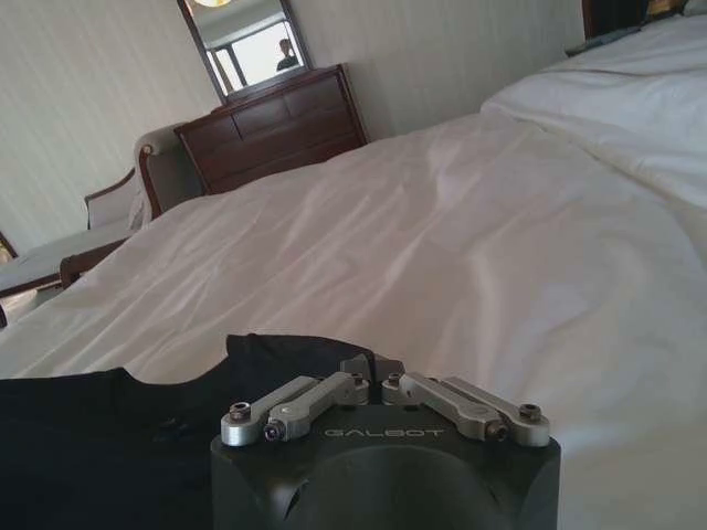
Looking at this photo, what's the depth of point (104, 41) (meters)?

3.033

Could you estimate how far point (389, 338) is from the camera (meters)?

0.404

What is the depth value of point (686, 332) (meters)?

0.295

